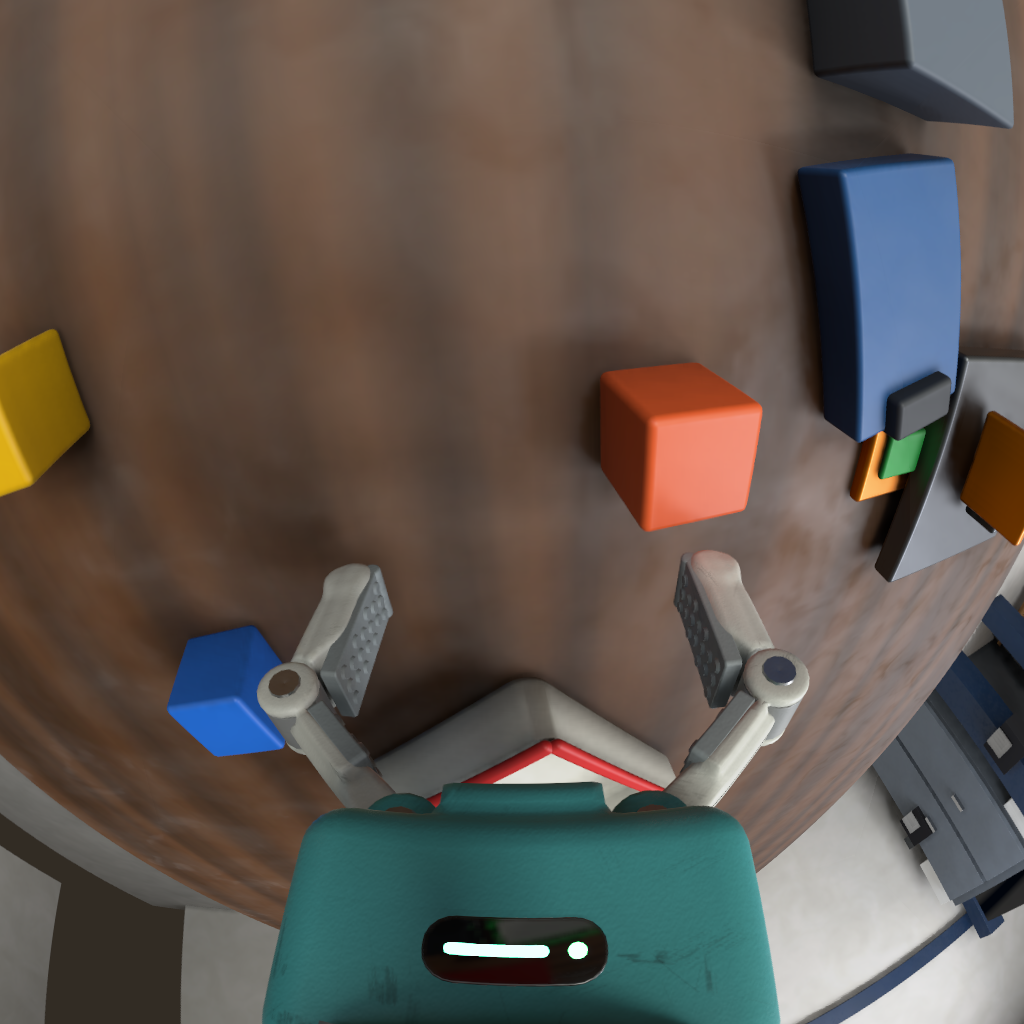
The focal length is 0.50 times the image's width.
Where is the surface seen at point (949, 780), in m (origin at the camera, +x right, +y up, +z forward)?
(3.151, -1.934, 2.312)

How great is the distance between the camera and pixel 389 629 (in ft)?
0.50

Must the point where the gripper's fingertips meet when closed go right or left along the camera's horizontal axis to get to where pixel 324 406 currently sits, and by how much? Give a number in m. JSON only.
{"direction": "left", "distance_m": 0.047}

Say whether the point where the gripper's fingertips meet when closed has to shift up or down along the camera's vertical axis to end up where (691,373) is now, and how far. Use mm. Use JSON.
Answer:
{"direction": "up", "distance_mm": 49}

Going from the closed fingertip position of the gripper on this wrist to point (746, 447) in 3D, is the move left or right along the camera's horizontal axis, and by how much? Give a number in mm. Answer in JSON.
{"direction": "right", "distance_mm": 46}

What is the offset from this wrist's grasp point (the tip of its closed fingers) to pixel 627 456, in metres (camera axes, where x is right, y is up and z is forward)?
(0.021, 0.029, -0.010)

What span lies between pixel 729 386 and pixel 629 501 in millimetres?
35

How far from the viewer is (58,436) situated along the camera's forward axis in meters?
0.08

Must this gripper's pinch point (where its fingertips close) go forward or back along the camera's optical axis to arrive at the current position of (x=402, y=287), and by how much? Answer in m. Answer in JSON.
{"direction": "back", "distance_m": 0.021}

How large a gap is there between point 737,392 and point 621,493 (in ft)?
0.12

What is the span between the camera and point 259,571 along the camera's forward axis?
0.13m

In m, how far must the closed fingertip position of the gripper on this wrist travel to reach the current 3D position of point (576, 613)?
0.05

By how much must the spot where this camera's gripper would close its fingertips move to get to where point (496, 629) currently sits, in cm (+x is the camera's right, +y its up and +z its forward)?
(-0.9, -2.1, 4.1)

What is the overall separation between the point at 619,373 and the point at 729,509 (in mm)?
41

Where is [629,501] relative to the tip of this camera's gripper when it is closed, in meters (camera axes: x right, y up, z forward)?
(0.022, 0.019, -0.006)

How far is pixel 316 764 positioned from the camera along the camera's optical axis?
7.5cm

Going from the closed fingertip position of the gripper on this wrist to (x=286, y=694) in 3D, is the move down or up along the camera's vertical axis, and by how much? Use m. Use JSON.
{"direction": "down", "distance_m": 0.017}

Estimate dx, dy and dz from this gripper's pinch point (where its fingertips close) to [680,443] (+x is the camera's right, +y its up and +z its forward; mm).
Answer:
(29, 30, -22)

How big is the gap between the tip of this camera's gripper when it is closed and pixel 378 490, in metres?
0.04

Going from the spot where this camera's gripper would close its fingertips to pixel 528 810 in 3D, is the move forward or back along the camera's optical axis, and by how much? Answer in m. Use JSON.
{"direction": "back", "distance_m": 0.063}
